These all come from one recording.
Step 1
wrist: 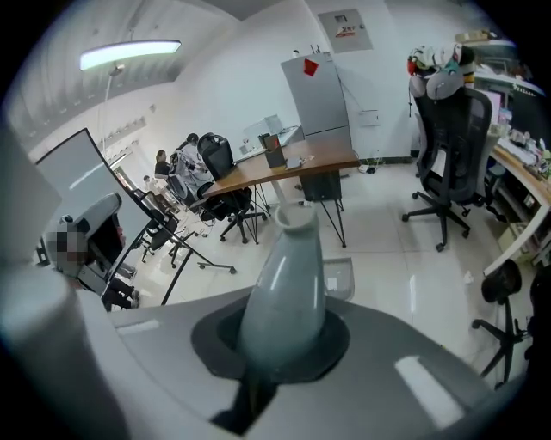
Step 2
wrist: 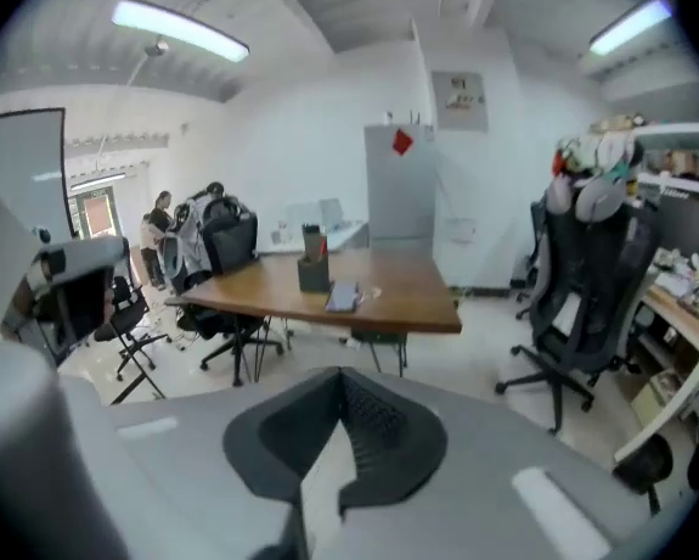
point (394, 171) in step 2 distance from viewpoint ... 4 feet.
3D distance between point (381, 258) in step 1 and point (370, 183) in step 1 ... 3 feet.
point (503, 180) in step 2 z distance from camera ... 4 feet.
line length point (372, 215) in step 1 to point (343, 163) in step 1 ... 3 feet.
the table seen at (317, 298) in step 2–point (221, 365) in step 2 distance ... 4 feet.
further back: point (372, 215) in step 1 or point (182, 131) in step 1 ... Point (182, 131) in step 1.
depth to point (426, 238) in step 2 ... 5 feet.
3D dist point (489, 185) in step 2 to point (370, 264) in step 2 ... 5 feet.
